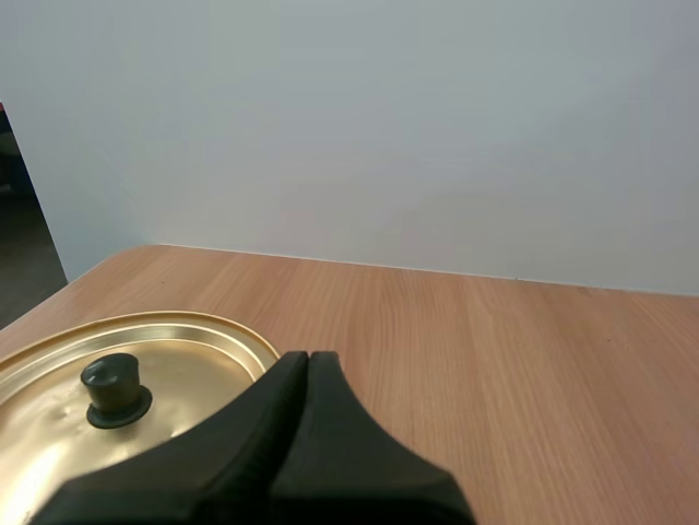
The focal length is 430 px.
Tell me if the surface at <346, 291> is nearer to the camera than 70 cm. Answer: Yes.
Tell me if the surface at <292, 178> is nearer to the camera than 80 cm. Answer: Yes.
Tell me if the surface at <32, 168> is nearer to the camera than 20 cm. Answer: No.
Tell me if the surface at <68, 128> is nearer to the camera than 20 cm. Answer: No.
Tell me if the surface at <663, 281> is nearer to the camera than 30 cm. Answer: No.
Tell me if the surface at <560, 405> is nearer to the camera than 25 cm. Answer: No.
